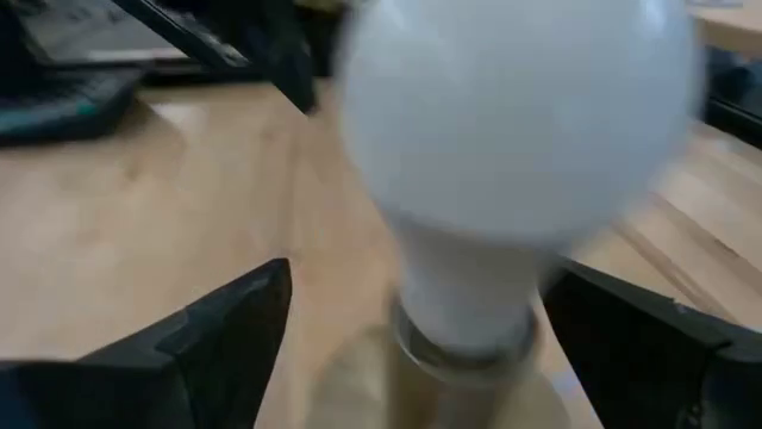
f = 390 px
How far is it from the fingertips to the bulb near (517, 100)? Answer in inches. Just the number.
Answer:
2.6
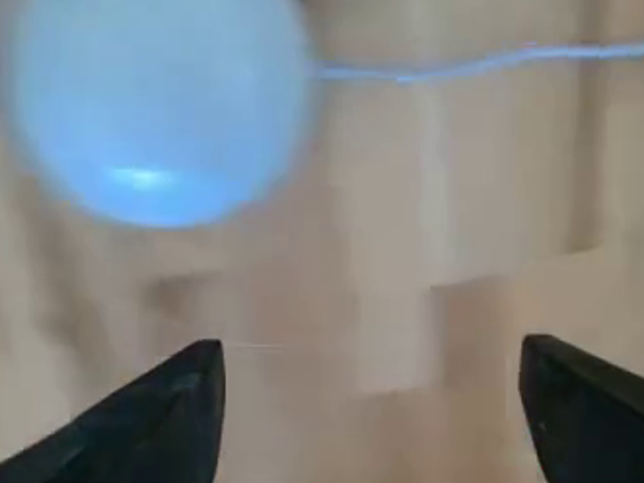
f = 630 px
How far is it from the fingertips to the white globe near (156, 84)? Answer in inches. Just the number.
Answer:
2.5
